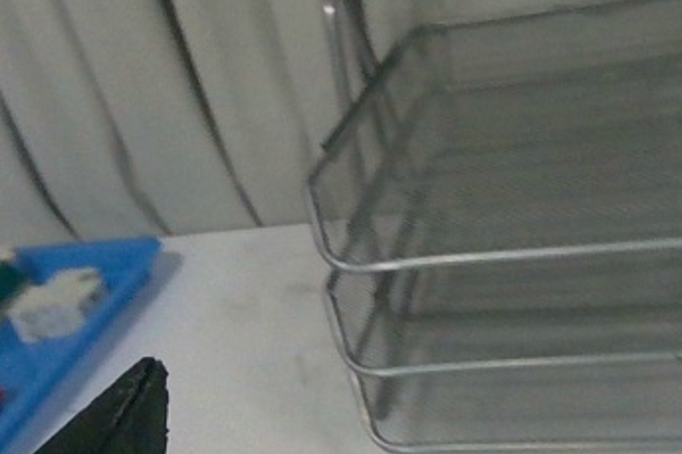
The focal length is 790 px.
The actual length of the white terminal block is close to 9 centimeters.
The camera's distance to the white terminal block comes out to 71 centimeters.
